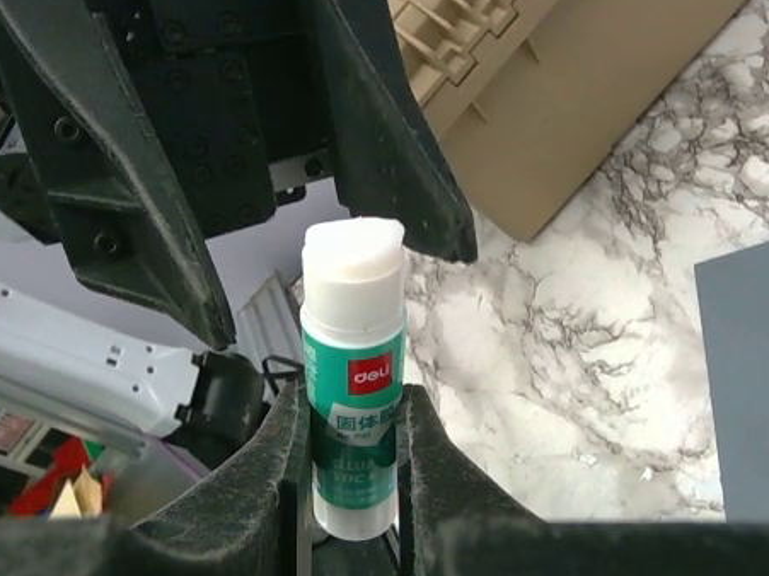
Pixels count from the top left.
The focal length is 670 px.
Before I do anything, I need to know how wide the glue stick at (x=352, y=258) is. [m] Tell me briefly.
Maybe 0.017 m.
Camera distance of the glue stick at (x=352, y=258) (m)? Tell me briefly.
Depth: 0.106 m.
